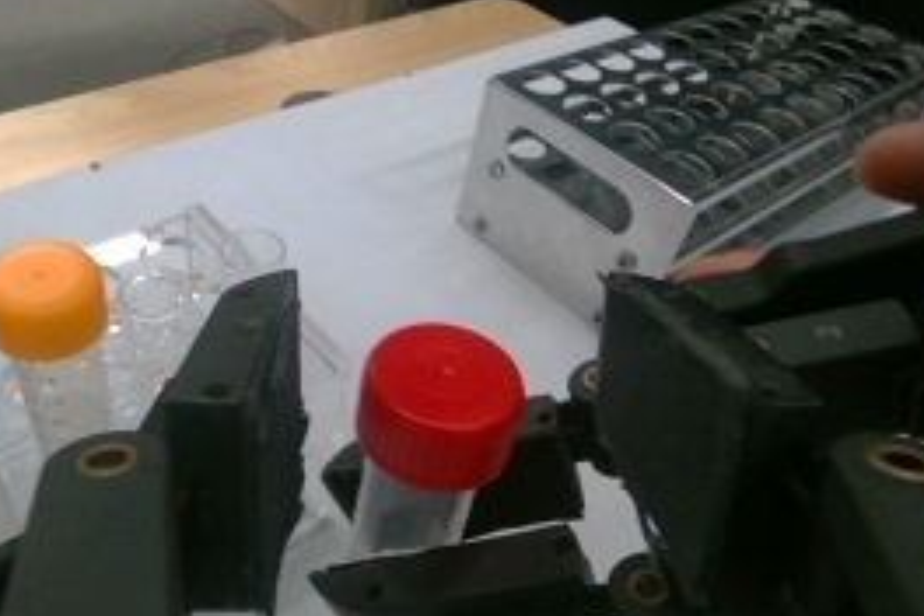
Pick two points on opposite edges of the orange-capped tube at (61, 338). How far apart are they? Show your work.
True size ≈ 1.8 cm
Endpoints: (12, 360), (108, 317)
Apparent size = √((108 - 12)² + (360 - 317)²) = 105 px
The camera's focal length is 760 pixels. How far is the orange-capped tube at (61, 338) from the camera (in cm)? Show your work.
Depth = focal length · true size / apparent size = 760 · 1.8 / 105 = 13.0 cm
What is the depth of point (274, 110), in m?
0.458
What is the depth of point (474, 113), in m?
0.438
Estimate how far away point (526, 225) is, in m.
0.326
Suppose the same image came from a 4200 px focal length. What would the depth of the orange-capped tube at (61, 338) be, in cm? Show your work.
Depth = focal length · true size / apparent size = 4200 · 1.8 / 105 = 72.0 cm
